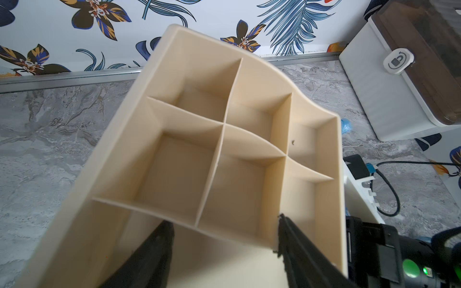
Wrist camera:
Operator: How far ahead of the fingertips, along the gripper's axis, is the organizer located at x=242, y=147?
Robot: 3.6 cm
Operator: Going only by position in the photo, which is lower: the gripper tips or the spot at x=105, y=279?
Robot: the spot at x=105, y=279
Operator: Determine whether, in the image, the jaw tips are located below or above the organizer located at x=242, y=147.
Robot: below
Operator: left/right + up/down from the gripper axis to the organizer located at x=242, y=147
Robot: 1.1 cm right / 3.0 cm up
